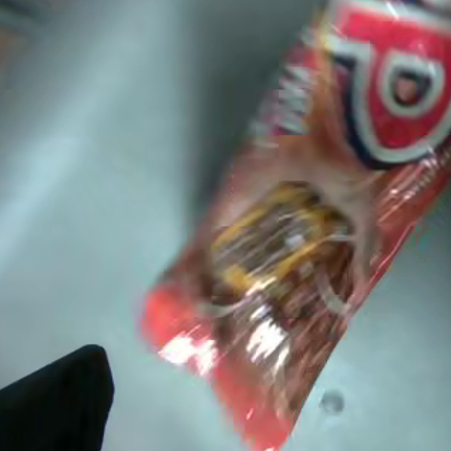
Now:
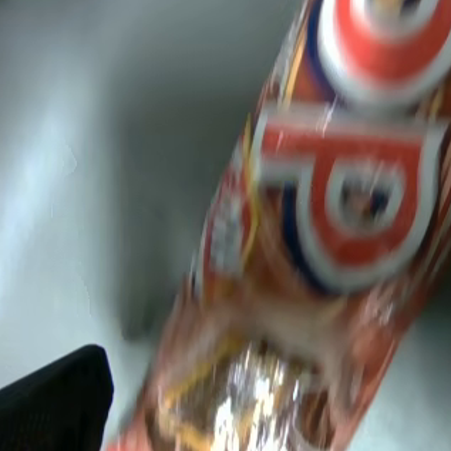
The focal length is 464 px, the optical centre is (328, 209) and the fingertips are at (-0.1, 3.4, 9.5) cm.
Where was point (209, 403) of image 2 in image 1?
[257, 242]
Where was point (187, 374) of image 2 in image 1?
[241, 218]
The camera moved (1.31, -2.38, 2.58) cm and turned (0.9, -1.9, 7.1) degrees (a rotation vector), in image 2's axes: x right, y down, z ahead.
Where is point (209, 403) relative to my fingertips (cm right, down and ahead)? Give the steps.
Match in image 1: (257, 242)
Lens distortion: small
Corrected for the turn = (257, 242) rotated by (-0.9, 1.9, -7.1) degrees = (278, 257)
Shift in y = 257 - 403 = -146 px
Pixels from centre = 257 - 209 = 48 px
Depth = (focal length * move down - pixels from centre * move ahead) / shift = (464 * (-2.38) - 48 * 2.58) / (-146) = (-1104.32 - 123.84) / (-146) = -1228.16 / (-146) = 8.4 cm
Right of the camera = (x - centre x) * depth / focal length = (209 - 328) * 8.4 / 464 = -2.2 cm
Down from the camera = (y - centre y) * depth / focal length = (403 - 209) * 8.4 / 464 = 3.5 cm
Offset = (right, down, depth) - fingertips = (-2.2, 3.5, 8.4) - (-0.1, 3.4, 9.5) = (-2.1, 0.1, -1.1) cm
Is that point where the fingertips would close? maybe
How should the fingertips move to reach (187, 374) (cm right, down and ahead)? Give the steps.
Match in image 1: (241, 218)
Lens distortion: small
Corrected for the turn = (241, 218) rotated by (-0.9, 1.9, -7.1) degrees = (259, 235)
Shift in y = 235 - 374 = -139 px
Pixels from centre = 235 - 209 = 26 px
Depth = (focal length * move down - pixels from centre * move ahead) / shift = (464 * (-2.38) - 26 * 2.58) / (-139) = (-1104.32 - 67.08) / (-139) = -1171.4 / (-139) = 8.4 cm
Right of the camera = (x - centre x) * depth / focal length = (187 - 328) * 8.4 / 464 = -2.6 cm
Down from the camera = (y - centre y) * depth / focal length = (374 - 209) * 8.4 / 464 = 3.0 cm
Offset = (right, down, depth) - fingertips = (-2.6, 3.0, 8.4) - (-0.1, 3.4, 9.5) = (-2.5, -0.4, -1.1) cm
Is that point where the fingertips would close? maybe
